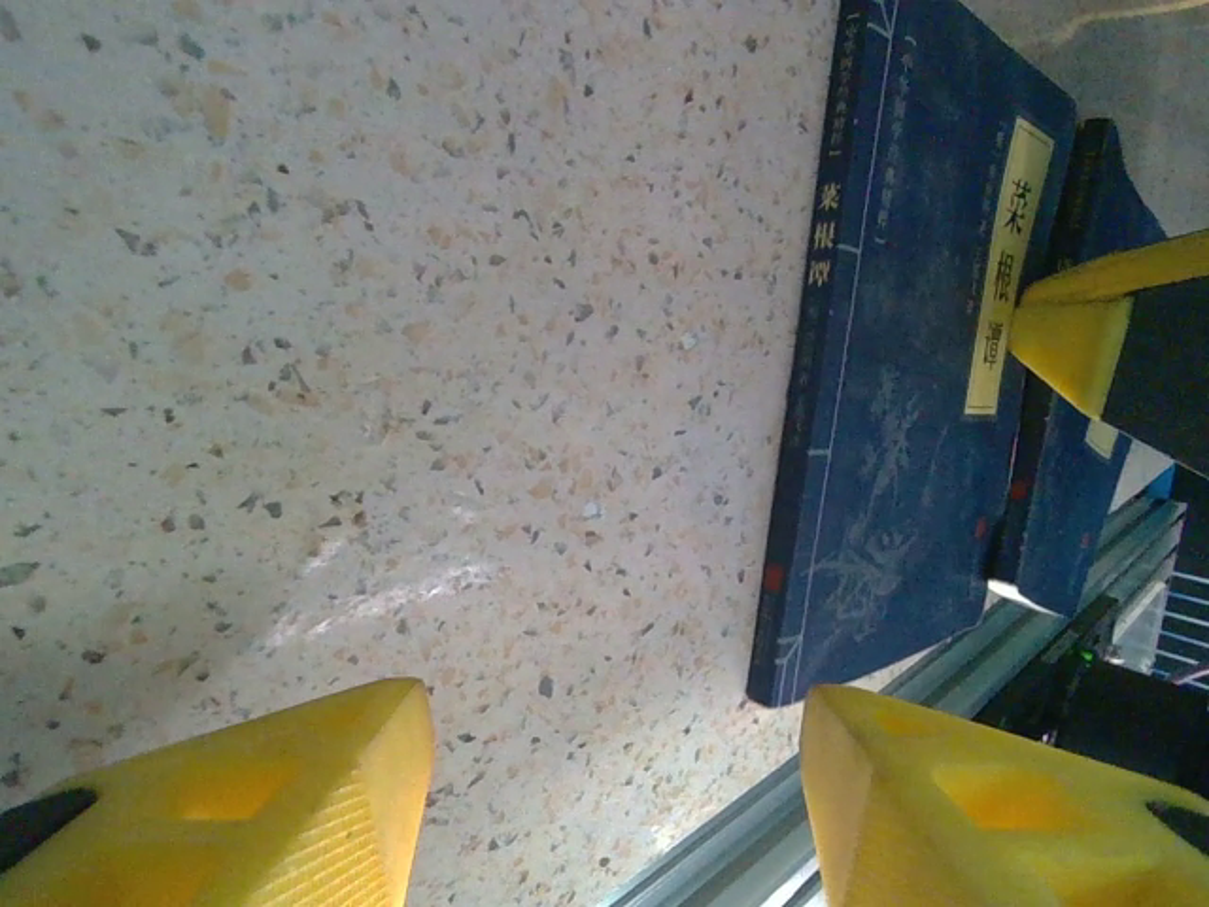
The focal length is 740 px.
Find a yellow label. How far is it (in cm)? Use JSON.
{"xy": [1030, 150], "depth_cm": 23.2}
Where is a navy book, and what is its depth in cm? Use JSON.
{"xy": [1068, 463], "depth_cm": 31.4}
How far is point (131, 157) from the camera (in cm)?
8.4
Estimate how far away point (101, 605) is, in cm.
9.0
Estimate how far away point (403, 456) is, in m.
0.115
